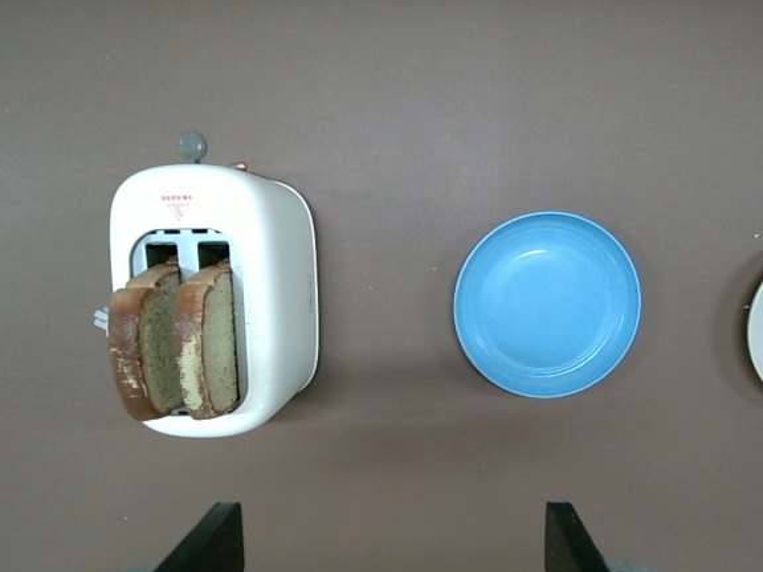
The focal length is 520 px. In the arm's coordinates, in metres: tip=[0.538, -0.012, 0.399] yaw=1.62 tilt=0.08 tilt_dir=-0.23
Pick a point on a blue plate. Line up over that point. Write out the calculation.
Blue plate: at (549, 297)
Spot straight below the gripper: (427, 314)
Error right in the picture ≈ 0.133 m
Error up in the picture ≈ 0.017 m
Picture right, in the arm's axes = (cos(yaw), sin(yaw)) = (cos(1.62), sin(1.62)) = (-0.049, 0.999)
Picture up, in the arm's axes = (-sin(yaw), cos(yaw)) = (-0.999, -0.049)
Move = error right · picture right + error up · picture up = 0.133 · (-0.049, 0.999) + 0.017 · (-0.999, -0.049) = (-0.024, 0.132) m
Target = tip + move = (0.538, -0.012) + (-0.024, 0.132) = (0.514, 0.120) m
Distance to move = √((-0.024)² + 0.132²) = 0.134 m
Lined up already (within 0.02 m)? 0.134 ≥ 0.02, so no
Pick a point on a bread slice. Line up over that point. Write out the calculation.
Bread slice: at (139, 306)
Spot straight below the gripper: (427, 314)
Error right in the picture ≈ -0.188 m
Error up in the picture ≈ 0.045 m
Picture right, in the arm's axes = (cos(yaw), sin(yaw)) = (cos(1.62), sin(1.62)) = (-0.049, 0.999)
Picture up, in the arm's axes = (-sin(yaw), cos(yaw)) = (-0.999, -0.049)
Move = error right · picture right + error up · picture up = -0.188 · (-0.049, 0.999) + 0.045 · (-0.999, -0.049) = (-0.036, -0.190) m
Target = tip + move = (0.538, -0.012) + (-0.036, -0.190) = (0.502, -0.202) m
Distance to move = √((-0.036)² + (-0.190)²) = 0.193 m
Lined up already (within 0.02 m)? 0.193 ≥ 0.02, so no
